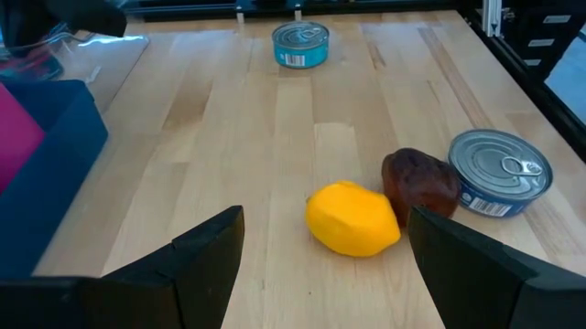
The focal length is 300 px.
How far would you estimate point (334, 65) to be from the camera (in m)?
0.47

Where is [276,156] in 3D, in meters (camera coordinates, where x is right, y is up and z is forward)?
(-0.021, 0.012, 0.337)

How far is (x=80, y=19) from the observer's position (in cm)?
27.9

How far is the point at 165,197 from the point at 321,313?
0.615 feet

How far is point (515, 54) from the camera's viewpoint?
457 millimetres

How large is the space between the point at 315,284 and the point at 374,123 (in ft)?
0.71

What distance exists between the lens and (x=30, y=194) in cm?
24.9

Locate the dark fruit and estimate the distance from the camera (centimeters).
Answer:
[419, 181], 25.0 centimeters

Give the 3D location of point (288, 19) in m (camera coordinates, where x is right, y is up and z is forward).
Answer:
(-0.013, 0.288, 0.574)

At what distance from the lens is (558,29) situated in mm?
585

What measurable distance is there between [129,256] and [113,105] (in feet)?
0.78

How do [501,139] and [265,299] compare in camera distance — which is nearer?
[265,299]

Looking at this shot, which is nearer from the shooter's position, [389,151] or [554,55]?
[389,151]

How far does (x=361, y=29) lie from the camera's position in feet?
1.80

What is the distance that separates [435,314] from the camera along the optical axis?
22.8cm

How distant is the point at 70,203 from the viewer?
0.29 metres

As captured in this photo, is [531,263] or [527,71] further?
[527,71]

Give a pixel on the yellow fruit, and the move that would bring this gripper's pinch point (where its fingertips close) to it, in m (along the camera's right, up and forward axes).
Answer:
(352,218), offset (0.036, -0.022, 0.130)

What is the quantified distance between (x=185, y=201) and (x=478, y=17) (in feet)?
1.95
